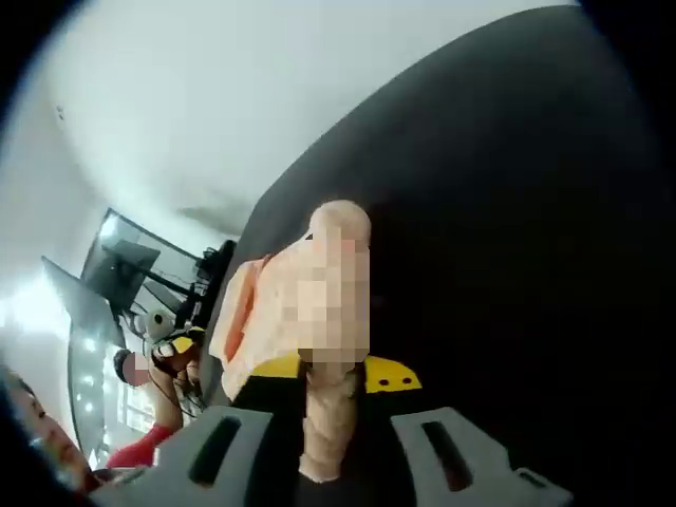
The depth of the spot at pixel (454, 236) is 111 millimeters.
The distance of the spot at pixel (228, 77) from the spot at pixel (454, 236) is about 567 millimeters.
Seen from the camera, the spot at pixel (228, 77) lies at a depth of 352 millimeters.
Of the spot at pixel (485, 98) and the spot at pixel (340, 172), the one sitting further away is the spot at pixel (340, 172).
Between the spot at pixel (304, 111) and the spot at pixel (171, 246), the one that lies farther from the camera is the spot at pixel (171, 246).
